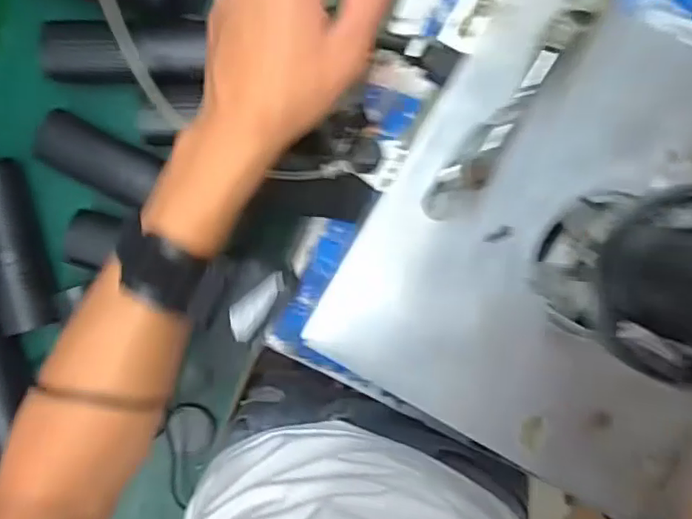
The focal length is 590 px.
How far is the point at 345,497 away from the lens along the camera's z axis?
1.299ft

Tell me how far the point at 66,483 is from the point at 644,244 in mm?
310

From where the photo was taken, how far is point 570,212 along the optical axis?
1.443 feet

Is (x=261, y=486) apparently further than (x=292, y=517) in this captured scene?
Yes

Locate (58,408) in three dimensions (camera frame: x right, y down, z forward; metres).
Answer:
(-0.146, 0.076, 0.279)

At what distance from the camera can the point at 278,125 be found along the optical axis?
0.28m

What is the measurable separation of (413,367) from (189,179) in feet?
0.75

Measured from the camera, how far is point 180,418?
56.4cm

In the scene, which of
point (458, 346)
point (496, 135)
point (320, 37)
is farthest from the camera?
point (458, 346)

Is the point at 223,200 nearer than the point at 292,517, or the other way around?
the point at 223,200

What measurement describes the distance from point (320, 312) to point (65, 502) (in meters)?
0.22

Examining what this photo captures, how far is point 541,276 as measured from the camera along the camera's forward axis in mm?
433

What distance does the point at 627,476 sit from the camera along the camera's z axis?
1.536 ft

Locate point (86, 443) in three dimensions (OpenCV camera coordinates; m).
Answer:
(-0.133, 0.094, 0.282)

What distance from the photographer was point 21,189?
0.52 metres

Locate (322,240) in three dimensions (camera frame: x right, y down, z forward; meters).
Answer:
(-0.026, -0.018, 0.581)

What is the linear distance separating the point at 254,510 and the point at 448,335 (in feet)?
0.61

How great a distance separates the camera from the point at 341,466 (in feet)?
1.47

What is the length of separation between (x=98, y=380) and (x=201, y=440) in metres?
0.31

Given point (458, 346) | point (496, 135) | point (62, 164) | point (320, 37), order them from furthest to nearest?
point (62, 164) → point (458, 346) → point (496, 135) → point (320, 37)

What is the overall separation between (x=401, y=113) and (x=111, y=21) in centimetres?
27.2

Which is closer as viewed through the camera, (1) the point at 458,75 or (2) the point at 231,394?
(1) the point at 458,75

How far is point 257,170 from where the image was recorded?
0.937 feet
